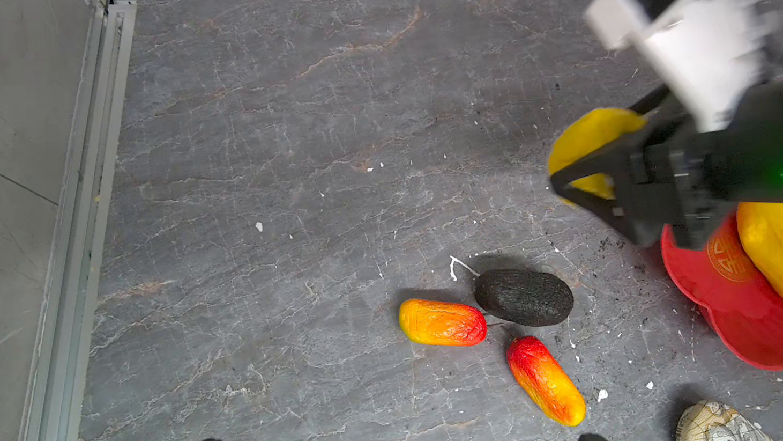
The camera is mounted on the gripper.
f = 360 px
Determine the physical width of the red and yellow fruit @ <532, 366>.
about 3.8 centimeters
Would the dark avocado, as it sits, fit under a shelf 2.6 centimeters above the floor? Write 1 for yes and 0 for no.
0
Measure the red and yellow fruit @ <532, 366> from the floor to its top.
about 3.9 centimeters
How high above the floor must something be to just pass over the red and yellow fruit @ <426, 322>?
about 3.5 centimeters
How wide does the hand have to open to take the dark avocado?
about 4.8 centimeters
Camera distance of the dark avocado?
about 32.9 centimeters
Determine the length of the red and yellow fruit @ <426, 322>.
about 8.0 centimeters
